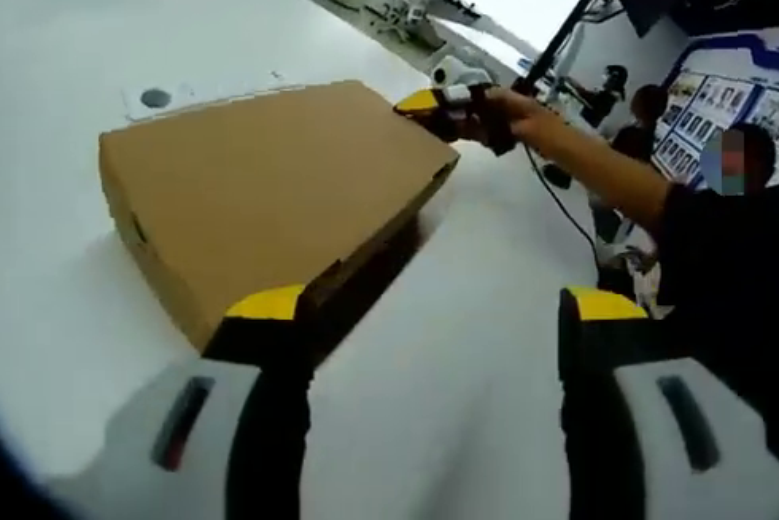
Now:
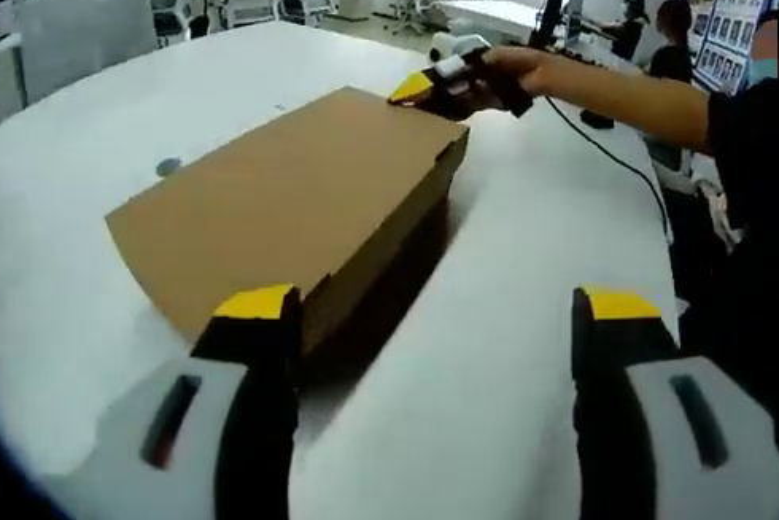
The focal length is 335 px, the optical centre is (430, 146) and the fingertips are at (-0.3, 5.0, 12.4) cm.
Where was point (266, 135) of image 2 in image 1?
[273, 105]
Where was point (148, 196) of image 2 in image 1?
[146, 129]
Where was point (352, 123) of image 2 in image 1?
[358, 119]
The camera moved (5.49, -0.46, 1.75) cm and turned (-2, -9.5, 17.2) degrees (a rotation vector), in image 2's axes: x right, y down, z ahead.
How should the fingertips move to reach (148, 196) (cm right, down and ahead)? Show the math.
In image 1: (146, 129)
Lens distortion: too large to triangulate
Estimated depth ≈ 17.1 cm
Right of the camera ≈ -19.9 cm
Down from the camera ≈ 3.5 cm
Offset = (right, down, depth) − fingertips = (-19.9, 3.5, 17.1) − (-0.3, 5.0, 12.4) = (-19.6, -1.5, 4.7) cm
Is that point where the fingertips would close? no
